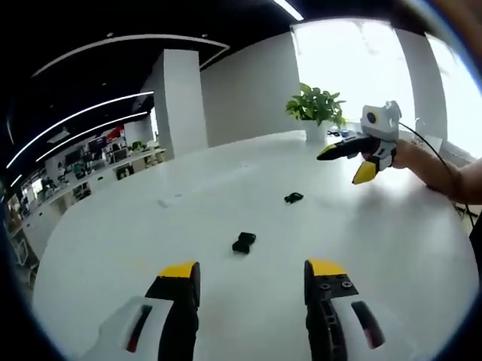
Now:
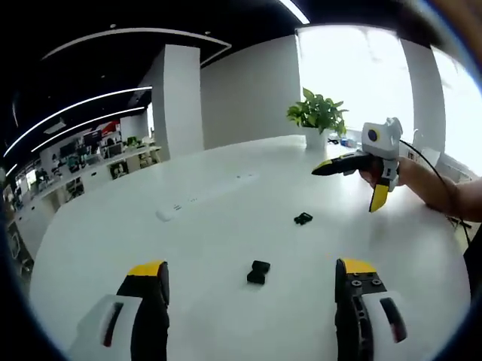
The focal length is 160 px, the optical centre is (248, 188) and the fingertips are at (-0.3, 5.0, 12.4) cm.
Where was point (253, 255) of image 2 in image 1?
[242, 229]
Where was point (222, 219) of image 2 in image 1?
[218, 203]
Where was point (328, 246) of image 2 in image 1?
[319, 222]
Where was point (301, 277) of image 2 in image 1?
[287, 249]
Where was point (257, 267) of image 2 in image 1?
[243, 238]
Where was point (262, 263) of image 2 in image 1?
[248, 235]
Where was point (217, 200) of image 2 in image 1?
[215, 187]
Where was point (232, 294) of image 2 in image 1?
[218, 264]
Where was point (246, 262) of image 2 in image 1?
[234, 235]
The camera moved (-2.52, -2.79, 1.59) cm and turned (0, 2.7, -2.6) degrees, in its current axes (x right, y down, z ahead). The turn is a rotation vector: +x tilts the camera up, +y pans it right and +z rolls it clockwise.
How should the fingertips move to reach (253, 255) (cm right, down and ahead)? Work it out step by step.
In image 1: (242, 229)
Lens distortion: too large to triangulate
Depth by eye ≈ 18.2 cm
Right of the camera ≈ 0.7 cm
Down from the camera ≈ 8.1 cm
From the fingertips = (right, down, depth) - fingertips = (0.7, 8.1, 18.2) - (-0.3, 5.0, 12.4) = (1.0, 3.1, 5.8) cm
Is that point where the fingertips would close? no
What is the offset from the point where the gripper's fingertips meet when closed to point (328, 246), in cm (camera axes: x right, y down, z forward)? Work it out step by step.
In image 1: (319, 222)
Lens distortion: too large to triangulate
Depth by eye ≈ 18.2 cm
Right of the camera ≈ 10.6 cm
Down from the camera ≈ 7.7 cm
From the fingertips = (right, down, depth) - fingertips = (10.6, 7.7, 18.2) - (-0.3, 5.0, 12.4) = (10.9, 2.7, 5.8) cm
Is that point where the fingertips would close? no
